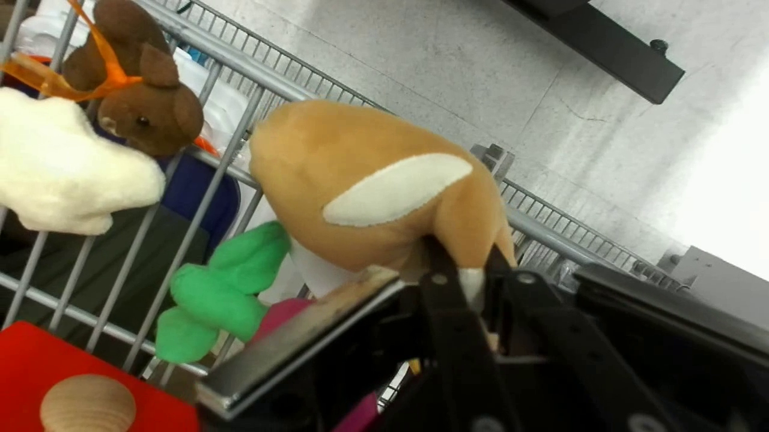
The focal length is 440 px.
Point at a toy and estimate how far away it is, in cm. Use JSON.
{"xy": [354, 150], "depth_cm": 15.1}
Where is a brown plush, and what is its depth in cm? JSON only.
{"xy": [153, 129], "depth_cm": 16.9}
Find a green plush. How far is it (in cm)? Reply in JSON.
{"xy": [219, 296], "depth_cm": 19.5}
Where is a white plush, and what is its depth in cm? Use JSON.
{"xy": [72, 168], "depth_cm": 17.2}
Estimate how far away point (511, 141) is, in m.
0.930
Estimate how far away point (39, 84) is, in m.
0.178
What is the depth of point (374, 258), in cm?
15.8
